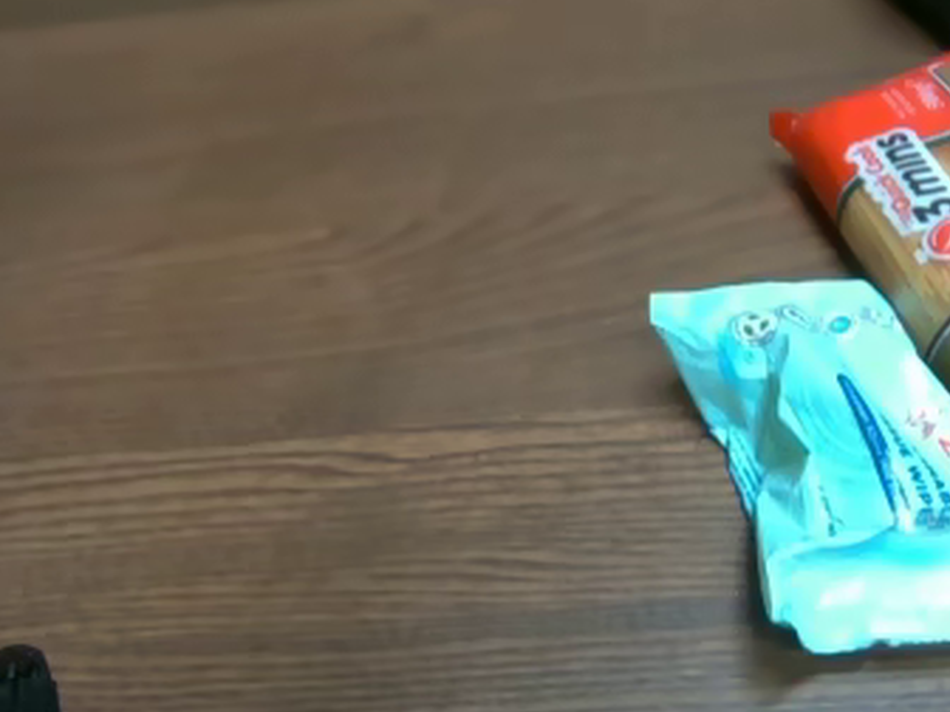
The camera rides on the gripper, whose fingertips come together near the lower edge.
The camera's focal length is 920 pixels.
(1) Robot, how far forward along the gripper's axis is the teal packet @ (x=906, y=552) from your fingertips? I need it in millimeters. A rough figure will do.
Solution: I'd say 120 millimetres.
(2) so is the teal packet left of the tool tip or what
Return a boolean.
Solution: False
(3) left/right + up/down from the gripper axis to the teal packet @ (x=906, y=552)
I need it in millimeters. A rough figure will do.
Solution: It's 98 millimetres right and 71 millimetres down.
